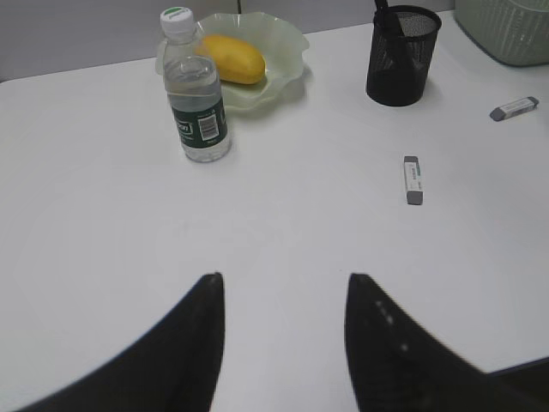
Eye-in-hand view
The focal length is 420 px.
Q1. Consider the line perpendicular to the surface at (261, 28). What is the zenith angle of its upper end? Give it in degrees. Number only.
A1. 63

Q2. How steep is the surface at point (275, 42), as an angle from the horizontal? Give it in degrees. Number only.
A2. 60

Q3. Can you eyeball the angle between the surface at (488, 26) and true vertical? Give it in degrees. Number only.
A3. 8

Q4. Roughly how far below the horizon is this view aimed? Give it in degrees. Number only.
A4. 49

